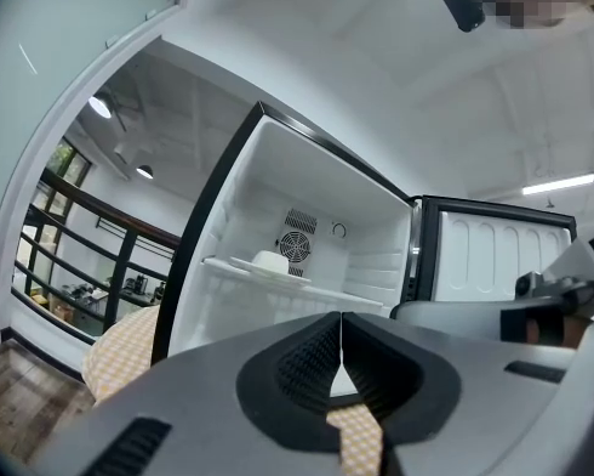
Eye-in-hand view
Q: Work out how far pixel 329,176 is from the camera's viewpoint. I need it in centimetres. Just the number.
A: 36.6
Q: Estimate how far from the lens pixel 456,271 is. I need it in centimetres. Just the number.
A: 27.6
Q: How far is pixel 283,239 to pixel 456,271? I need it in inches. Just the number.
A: 15.8
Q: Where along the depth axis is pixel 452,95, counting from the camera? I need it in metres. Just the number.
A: 1.337
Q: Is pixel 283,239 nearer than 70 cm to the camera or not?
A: Yes.
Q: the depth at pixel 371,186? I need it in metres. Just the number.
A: 0.349
